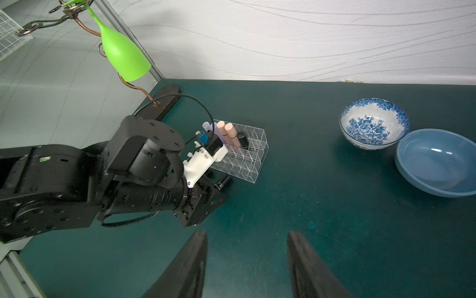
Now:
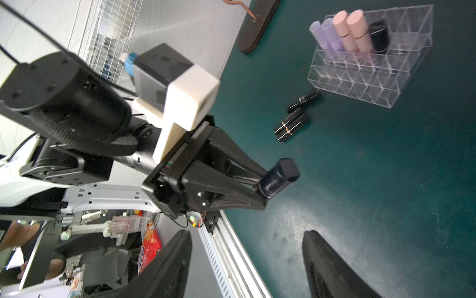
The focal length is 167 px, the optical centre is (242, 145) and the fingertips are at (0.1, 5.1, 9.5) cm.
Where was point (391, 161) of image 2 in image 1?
[259, 219]
